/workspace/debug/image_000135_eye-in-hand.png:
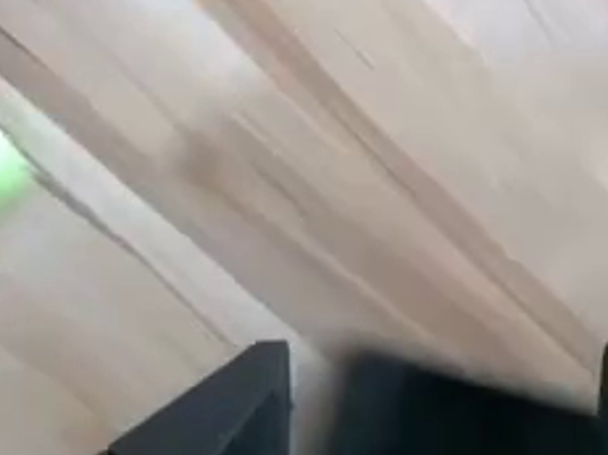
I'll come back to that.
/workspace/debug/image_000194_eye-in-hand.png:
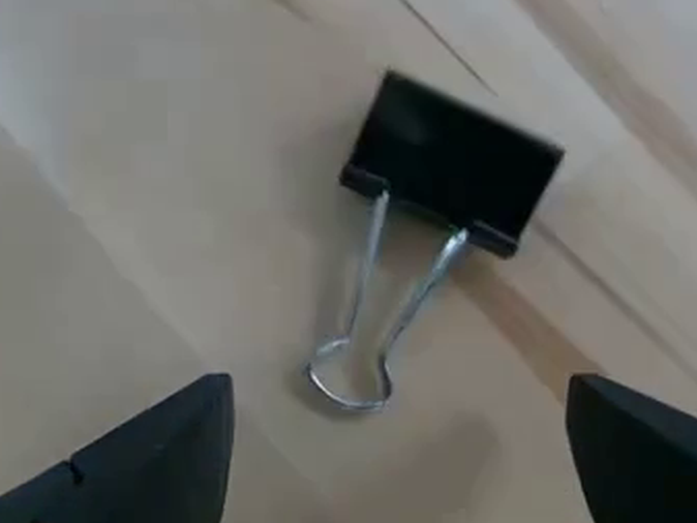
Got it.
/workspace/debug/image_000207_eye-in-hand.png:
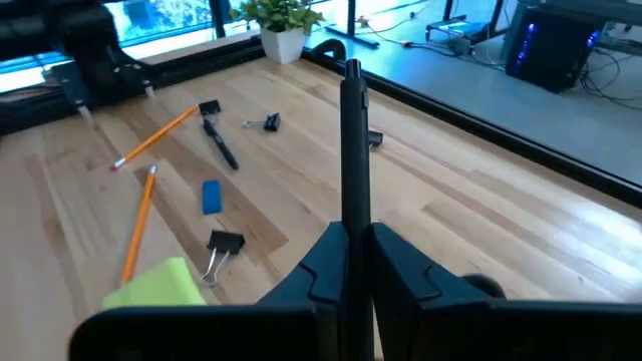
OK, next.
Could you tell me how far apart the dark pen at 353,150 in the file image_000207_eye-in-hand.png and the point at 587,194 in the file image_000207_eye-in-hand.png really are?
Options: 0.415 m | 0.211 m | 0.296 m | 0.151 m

0.415 m

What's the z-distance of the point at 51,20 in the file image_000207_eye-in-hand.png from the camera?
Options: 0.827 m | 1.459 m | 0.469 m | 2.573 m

0.469 m

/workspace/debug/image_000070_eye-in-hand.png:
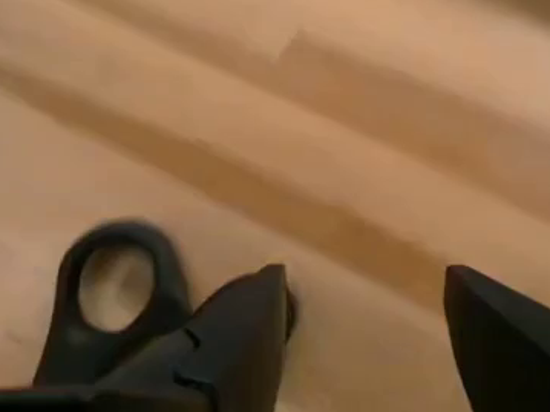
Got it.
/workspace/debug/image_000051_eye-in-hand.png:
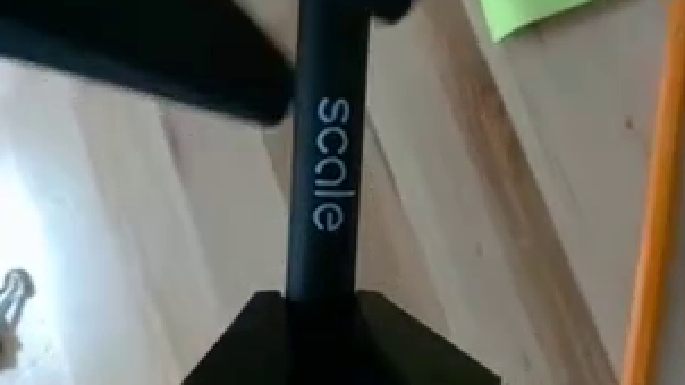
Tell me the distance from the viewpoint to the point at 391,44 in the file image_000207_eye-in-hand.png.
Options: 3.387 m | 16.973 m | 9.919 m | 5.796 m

3.387 m

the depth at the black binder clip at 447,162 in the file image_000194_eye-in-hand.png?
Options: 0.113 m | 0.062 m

0.113 m

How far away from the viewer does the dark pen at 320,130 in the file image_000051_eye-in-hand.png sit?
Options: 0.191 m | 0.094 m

0.094 m

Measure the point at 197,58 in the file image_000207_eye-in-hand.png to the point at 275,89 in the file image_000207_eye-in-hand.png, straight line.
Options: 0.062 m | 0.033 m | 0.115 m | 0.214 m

0.214 m

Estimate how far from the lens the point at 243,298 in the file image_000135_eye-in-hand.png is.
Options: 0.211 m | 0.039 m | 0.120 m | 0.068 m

0.211 m

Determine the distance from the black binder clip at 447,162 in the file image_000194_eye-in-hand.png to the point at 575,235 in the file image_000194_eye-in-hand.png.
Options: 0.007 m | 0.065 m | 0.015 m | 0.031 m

0.031 m

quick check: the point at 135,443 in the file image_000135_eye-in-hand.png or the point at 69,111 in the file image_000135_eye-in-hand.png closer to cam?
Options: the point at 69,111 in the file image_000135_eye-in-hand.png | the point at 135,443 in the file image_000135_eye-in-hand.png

the point at 135,443 in the file image_000135_eye-in-hand.png

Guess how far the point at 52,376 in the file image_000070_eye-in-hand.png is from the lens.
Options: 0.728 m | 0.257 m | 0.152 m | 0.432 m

0.152 m

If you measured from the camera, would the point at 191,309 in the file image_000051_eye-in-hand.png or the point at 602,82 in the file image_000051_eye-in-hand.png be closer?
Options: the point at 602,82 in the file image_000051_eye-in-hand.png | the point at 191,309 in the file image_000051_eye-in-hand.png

the point at 602,82 in the file image_000051_eye-in-hand.png

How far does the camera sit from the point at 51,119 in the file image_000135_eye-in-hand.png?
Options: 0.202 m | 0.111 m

0.202 m

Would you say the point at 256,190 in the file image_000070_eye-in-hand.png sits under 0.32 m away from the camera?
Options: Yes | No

Yes

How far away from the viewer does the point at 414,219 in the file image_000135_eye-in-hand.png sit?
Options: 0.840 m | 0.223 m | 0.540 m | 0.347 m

0.223 m

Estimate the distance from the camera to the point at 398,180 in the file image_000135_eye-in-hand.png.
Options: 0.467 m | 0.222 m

0.222 m

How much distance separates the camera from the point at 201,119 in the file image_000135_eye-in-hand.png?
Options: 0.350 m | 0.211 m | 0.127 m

0.211 m

